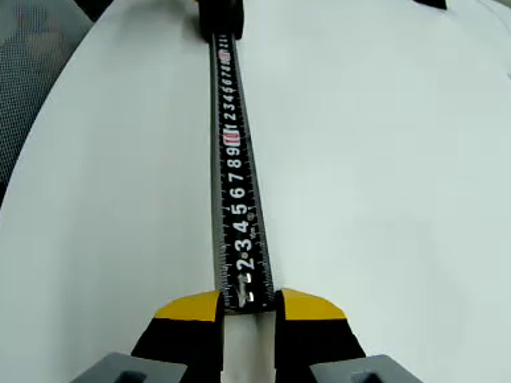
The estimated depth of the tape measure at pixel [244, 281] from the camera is 11.8 cm.
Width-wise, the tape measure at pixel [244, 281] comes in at 2.4 cm.
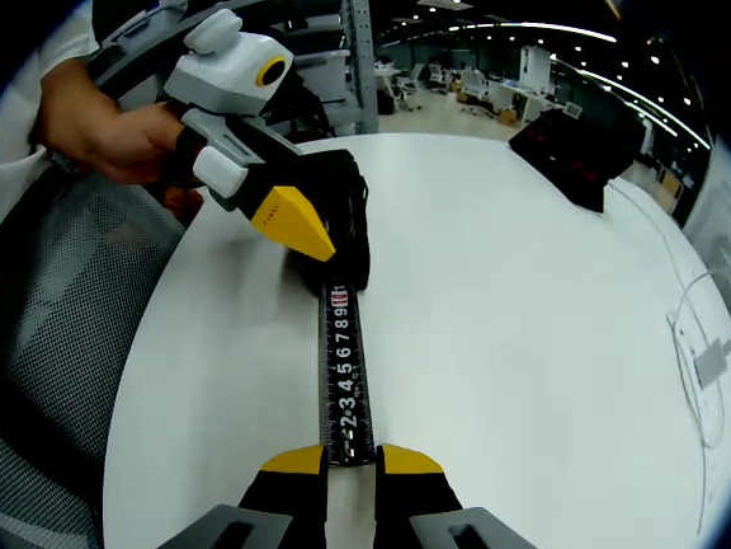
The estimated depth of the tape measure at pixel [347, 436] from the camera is 11.6 cm.
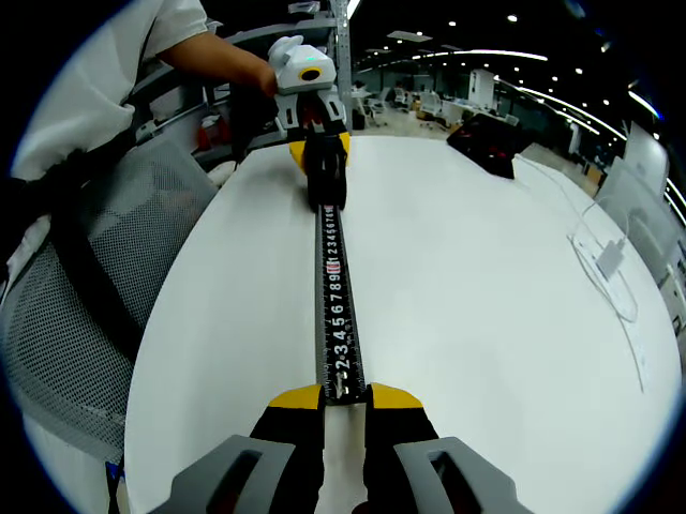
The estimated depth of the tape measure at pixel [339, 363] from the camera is 12.7 cm.
